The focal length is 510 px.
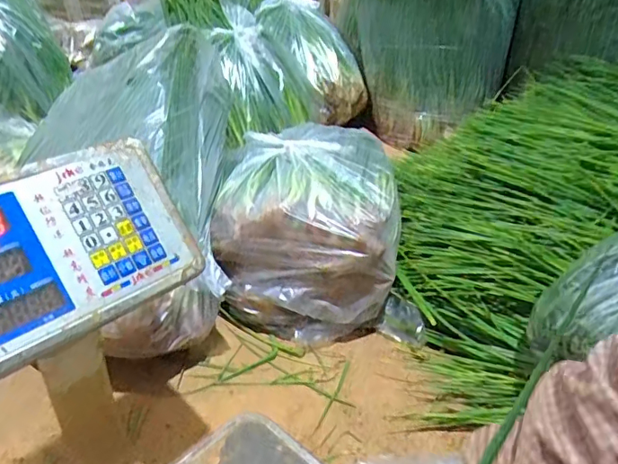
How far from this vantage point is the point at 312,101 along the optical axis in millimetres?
1373

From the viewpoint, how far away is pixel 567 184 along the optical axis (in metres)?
0.832

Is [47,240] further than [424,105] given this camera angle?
No

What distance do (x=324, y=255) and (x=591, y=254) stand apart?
354 mm

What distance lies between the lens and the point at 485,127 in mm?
980

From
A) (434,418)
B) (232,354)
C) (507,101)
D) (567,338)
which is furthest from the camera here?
(507,101)

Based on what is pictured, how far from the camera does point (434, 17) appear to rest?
1161 millimetres

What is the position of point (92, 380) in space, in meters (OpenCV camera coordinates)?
(-0.220, 0.151, 0.519)

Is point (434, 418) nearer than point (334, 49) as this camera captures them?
Yes

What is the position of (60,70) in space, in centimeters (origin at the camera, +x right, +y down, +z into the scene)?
(-62.2, -40.4, 128.4)

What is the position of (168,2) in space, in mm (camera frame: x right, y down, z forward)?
(-336, -548, 1224)

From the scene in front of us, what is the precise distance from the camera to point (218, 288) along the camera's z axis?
0.715 m

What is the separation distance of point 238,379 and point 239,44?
748 millimetres

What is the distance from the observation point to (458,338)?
0.795 meters

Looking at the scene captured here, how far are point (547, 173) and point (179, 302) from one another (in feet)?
2.054

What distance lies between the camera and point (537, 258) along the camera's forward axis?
0.779 metres

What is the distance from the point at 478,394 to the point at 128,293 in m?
0.523

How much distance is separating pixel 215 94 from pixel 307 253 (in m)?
0.369

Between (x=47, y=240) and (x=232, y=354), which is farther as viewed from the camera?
(x=232, y=354)

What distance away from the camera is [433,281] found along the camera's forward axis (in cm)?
82.7

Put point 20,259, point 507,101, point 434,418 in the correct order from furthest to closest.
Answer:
point 507,101, point 434,418, point 20,259

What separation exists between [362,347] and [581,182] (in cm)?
44.6

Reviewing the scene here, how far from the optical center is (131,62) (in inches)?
31.15
